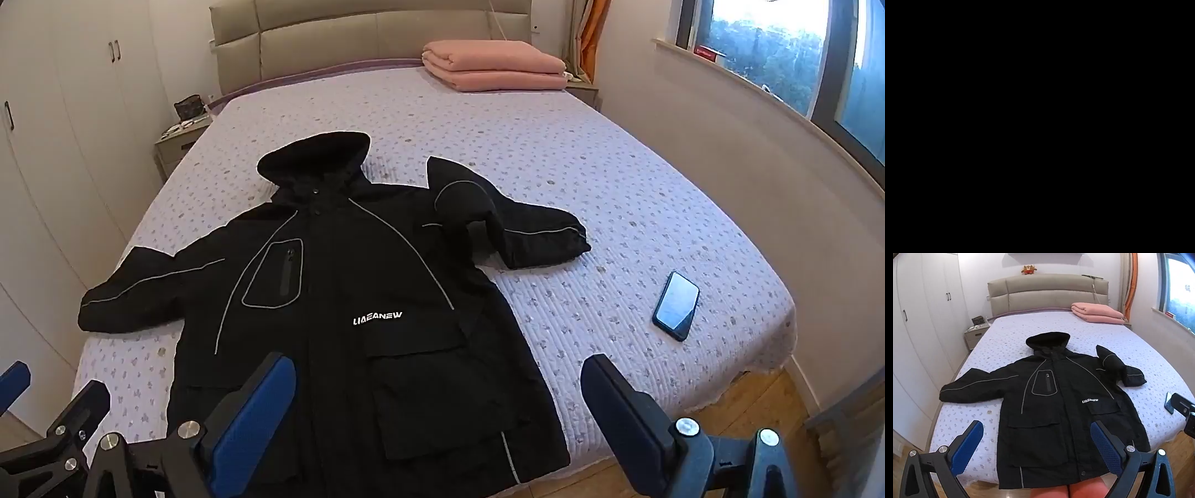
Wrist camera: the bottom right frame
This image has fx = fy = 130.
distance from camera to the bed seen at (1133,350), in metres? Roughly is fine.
0.80 m.
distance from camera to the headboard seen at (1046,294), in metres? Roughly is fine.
1.63 m.
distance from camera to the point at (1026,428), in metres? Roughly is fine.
0.40 m.
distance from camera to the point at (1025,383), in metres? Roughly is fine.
0.60 m.
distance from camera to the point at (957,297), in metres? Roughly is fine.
1.42 m.
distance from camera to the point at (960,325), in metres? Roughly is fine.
1.59 m.
